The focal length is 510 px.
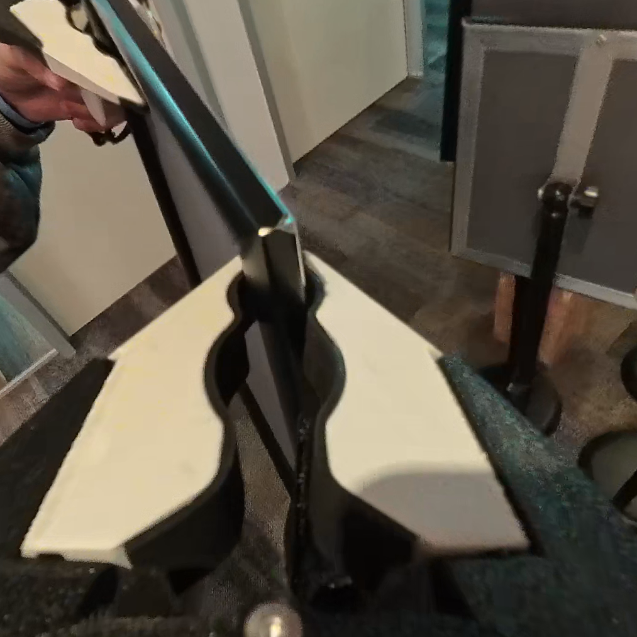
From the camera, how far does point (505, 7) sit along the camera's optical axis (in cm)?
60.9

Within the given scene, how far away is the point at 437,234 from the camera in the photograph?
1.89 m

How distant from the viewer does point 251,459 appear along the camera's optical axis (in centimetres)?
146.8

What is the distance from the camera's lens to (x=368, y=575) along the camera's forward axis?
7.3 centimetres

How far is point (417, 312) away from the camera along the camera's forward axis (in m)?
1.69

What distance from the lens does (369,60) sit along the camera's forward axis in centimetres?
237.5

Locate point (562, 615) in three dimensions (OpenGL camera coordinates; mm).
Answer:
(27, -33, -60)

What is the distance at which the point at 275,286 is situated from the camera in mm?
111

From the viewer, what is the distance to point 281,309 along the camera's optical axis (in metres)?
0.11

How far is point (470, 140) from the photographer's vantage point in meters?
0.57
